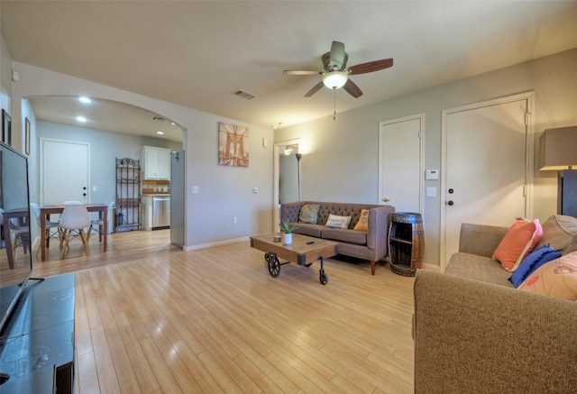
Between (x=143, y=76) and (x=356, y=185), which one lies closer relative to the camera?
(x=143, y=76)

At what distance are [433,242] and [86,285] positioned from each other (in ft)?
14.8

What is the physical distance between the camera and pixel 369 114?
3.95 metres

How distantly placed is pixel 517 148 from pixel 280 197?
5.89 meters

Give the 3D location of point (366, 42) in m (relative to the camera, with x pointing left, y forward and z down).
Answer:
(-0.78, 2.29, -1.54)

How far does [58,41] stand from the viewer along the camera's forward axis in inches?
91.3

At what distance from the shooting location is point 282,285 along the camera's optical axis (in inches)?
107

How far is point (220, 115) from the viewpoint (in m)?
4.66

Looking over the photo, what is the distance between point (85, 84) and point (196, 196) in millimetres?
2232

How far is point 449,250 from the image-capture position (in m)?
3.16

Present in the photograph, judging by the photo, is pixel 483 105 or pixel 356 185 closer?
pixel 483 105

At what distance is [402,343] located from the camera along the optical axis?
1.70 meters

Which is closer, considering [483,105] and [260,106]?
[483,105]

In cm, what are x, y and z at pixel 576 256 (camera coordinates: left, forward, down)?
(-122, 97, 25)

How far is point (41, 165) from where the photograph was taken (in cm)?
512

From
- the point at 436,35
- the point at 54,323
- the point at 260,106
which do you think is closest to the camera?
the point at 54,323

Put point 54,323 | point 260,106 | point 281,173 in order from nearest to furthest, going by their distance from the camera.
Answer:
point 54,323, point 260,106, point 281,173

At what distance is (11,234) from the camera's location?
1.23 m

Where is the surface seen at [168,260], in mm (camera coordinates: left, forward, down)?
(1935, 3686, 1015)

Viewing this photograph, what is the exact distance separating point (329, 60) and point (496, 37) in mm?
1575

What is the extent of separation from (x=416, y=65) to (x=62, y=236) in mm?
5989

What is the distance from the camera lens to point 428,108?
332cm

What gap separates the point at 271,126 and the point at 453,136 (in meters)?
3.64
